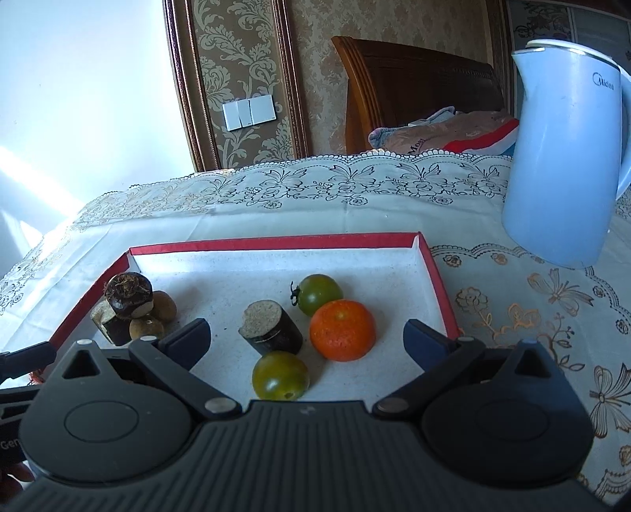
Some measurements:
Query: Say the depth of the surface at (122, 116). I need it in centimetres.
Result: approx. 66.6 centimetres
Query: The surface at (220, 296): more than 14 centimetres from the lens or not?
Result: yes
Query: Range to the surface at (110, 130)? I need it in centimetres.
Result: approx. 66.6 centimetres
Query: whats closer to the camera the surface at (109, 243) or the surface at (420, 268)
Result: the surface at (420, 268)
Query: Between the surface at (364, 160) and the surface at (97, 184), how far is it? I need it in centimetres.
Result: approx. 77.1 centimetres
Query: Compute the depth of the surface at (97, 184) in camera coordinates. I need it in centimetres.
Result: approx. 71.2 centimetres
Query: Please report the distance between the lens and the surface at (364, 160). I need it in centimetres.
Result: approx. 52.5 centimetres
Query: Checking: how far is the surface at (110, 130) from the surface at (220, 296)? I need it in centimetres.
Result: approx. 75.7 centimetres
